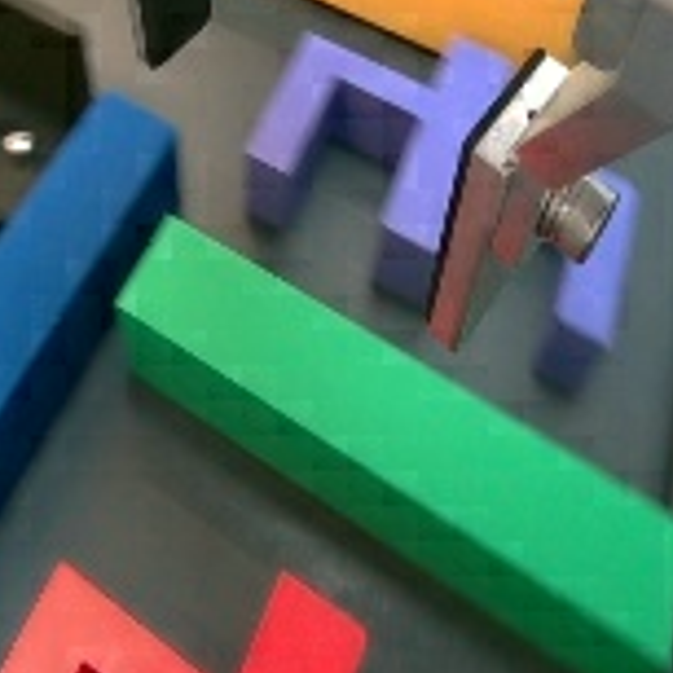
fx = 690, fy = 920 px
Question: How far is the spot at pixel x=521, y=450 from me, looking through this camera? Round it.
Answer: Roughly 24 centimetres.

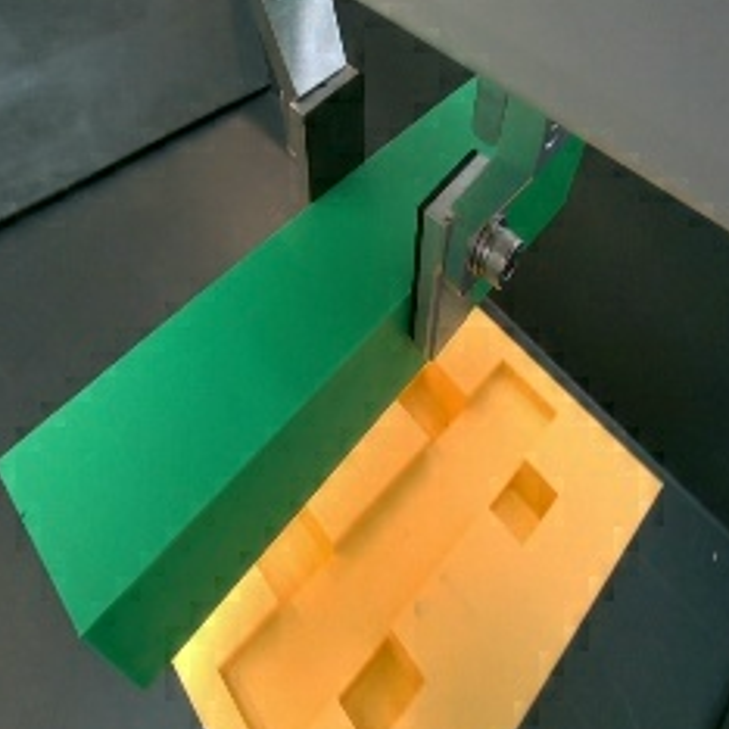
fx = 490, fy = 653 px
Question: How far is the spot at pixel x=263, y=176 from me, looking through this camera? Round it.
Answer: Roughly 46 centimetres.

